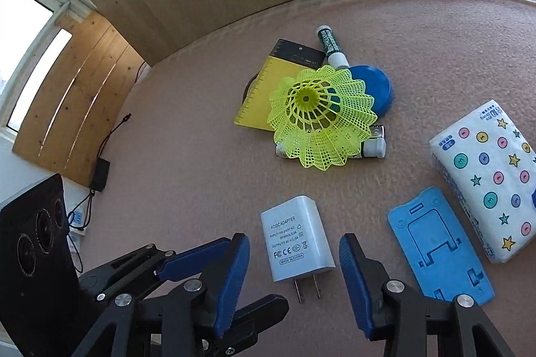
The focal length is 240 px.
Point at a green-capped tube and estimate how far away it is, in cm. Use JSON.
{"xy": [332, 47], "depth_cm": 19.1}
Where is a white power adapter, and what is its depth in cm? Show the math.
Location: (296, 238)
Edges: (267, 253), (326, 235)
Size in the image = √((326 - 267)² + (253 - 235)²) = 62 px
True size ≈ 3.8 cm
Distance from the camera = focal length × true size / size in the image = 240 × 3.8 / 62 = 14.7 cm
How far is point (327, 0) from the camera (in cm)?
25.2
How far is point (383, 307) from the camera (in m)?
0.071
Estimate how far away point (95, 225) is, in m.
0.392
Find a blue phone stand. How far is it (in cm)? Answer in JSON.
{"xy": [438, 244], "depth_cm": 11.3}
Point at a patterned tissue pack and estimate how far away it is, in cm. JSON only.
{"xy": [497, 179], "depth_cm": 8.8}
